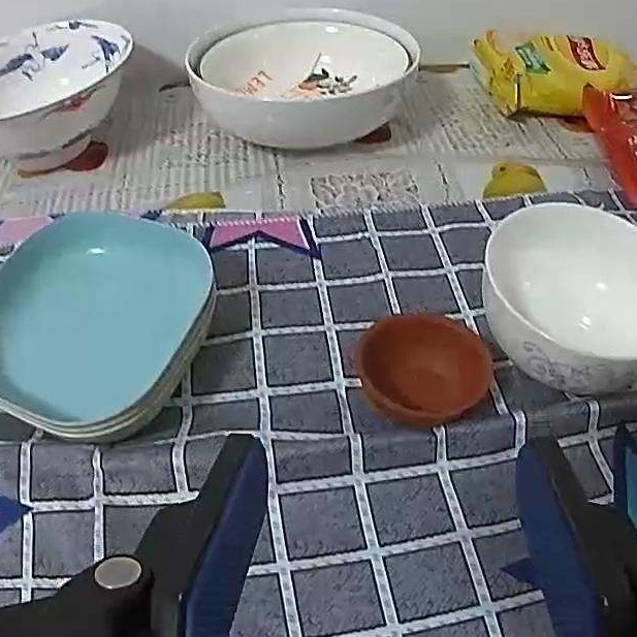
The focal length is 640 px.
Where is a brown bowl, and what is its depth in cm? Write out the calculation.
Location: (421, 367)
Edge pixels: (357, 371), (491, 371)
Apparent span = 491 − 357 = 134 px
Real span ≈ 7.0 cm
Depth = focal length × real span / apparent span = 640 × 7.0 / 134 = 33.4 cm
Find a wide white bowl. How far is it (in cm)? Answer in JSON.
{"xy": [307, 77], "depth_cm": 57.2}
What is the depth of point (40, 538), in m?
0.257
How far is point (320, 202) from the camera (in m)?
0.454
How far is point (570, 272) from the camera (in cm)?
38.6
